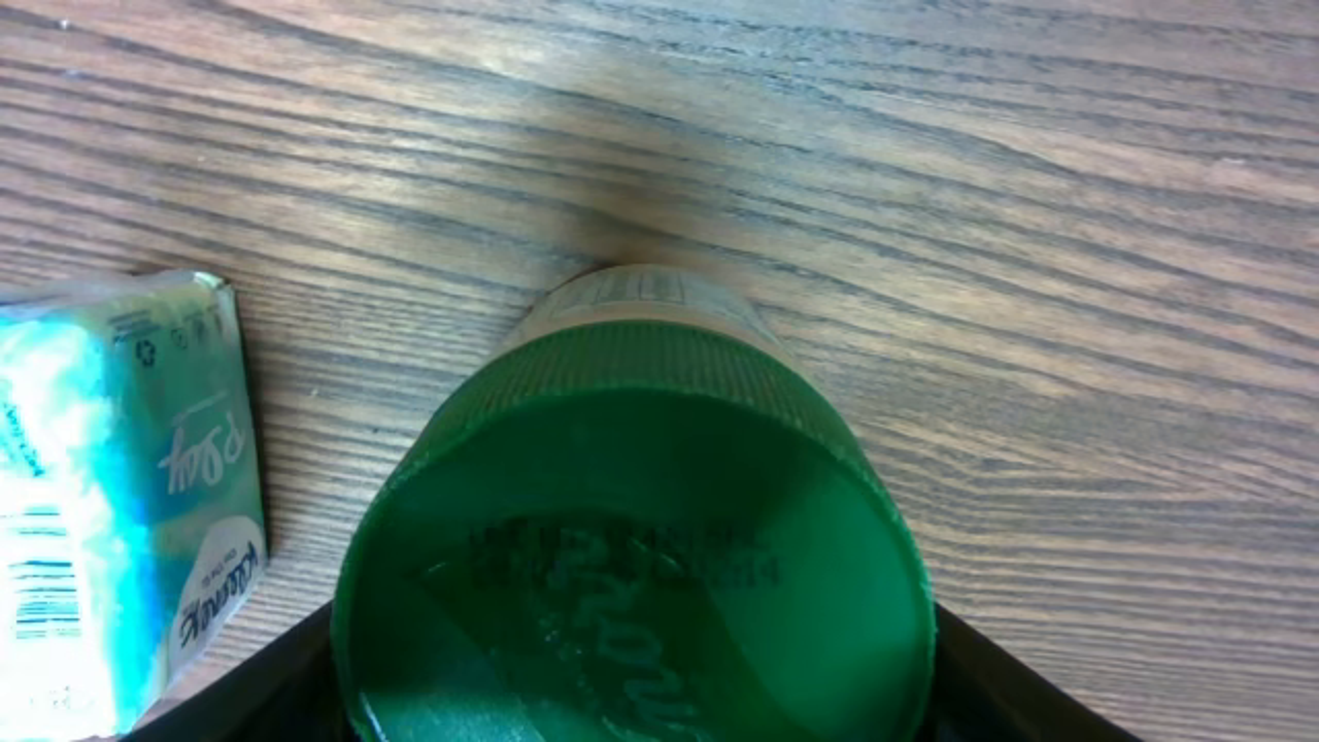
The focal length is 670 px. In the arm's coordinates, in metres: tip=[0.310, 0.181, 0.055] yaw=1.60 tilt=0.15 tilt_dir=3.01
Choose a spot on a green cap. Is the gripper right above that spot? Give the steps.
Green cap: pixel (633, 576)
Where the gripper would land: (652, 613)
Error right in the picture: about -0.002 m
Error up in the picture: about 0.021 m
Picture right, in the arm's axes = (cos(yaw), sin(yaw)) = (cos(1.60), sin(1.60)) = (-0.029, 1.000)
Picture up, in the arm's axes = (-sin(yaw), cos(yaw)) = (-1.000, -0.029)
Move = error right * picture right + error up * picture up = -0.002 * (-0.029, 1.000) + 0.021 * (-1.000, -0.029) = (-0.021, -0.003) m
New position = tip + move = (0.310, 0.181) + (-0.021, -0.003) = (0.289, 0.178) m
Distance to move = sqrt((-0.021)^2 + (-0.003)^2) = 0.021 m
Lined up (within 0.02 m)? 0.021 >= 0.02, so no
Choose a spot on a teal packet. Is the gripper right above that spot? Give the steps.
Teal packet: pixel (130, 487)
Where the gripper would land: (652, 613)
Error right in the picture: about -0.087 m
Error up in the picture: about 0.010 m
Picture right, in the arm's axes = (cos(yaw), sin(yaw)) = (cos(1.60), sin(1.60)) = (-0.029, 1.000)
Picture up, in the arm's axes = (-sin(yaw), cos(yaw)) = (-1.000, -0.029)
Move = error right * picture right + error up * picture up = -0.087 * (-0.029, 1.000) + 0.010 * (-1.000, -0.029) = (-0.007, -0.087) m
New position = tip + move = (0.310, 0.181) + (-0.007, -0.087) = (0.303, 0.094) m
Distance to move = sqrt((-0.007)^2 + (-0.087)^2) = 0.087 m
Lined up (within 0.02 m)? 0.087 >= 0.02, so no
